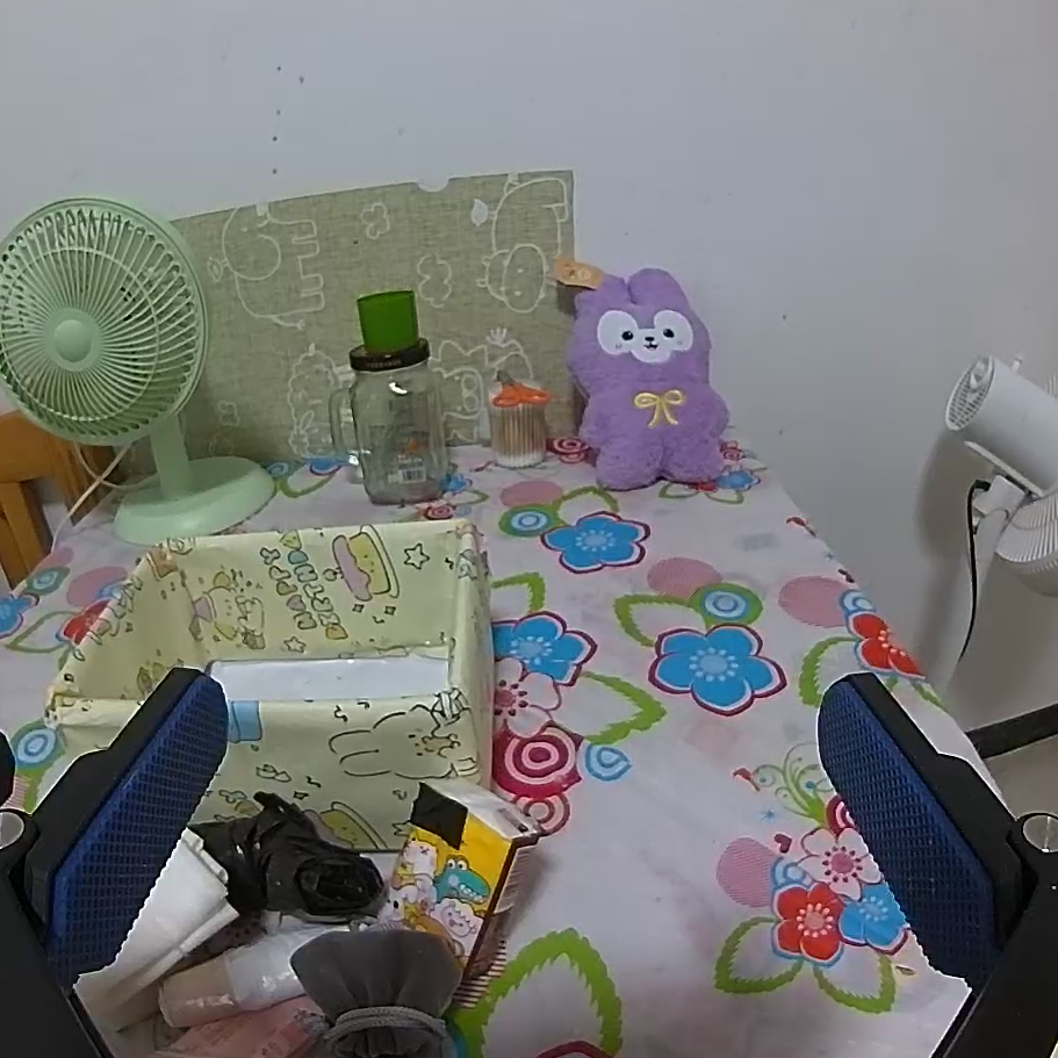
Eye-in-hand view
Hit the pale yellow cartoon-print fabric box located at (x=343, y=748) from its left side, as seen in the image: would it move toward the picture's middle?
(A) no (B) yes
Answer:
(B)
A person stands in front of the camera, facing it. Which of their hands, right or left, is nearer to the pale yellow cartoon-print fabric box located at (x=343, y=748)?
(A) right (B) left
Answer:
(A)
If the wrist camera were rolled a half turn about its viewing axis before the shot, which side of the purple plush rabbit located at (x=650, y=380) would the grey drawstring pouch located at (x=378, y=992) appear on, left or right?
(A) right (B) left
Answer:
(A)
If the photo were rotated 180 degrees, which side of the green desk fan located at (x=110, y=362) would the grey drawstring pouch located at (x=378, y=992) be on, right or left?
(A) right (B) left
Answer:
(B)
Which side of the green desk fan located at (x=110, y=362) needs a block so the cotton-swab jar located at (x=519, y=426) can't slide sideways into it, right or left, from the camera's view?
(A) right (B) left
Answer:
(A)
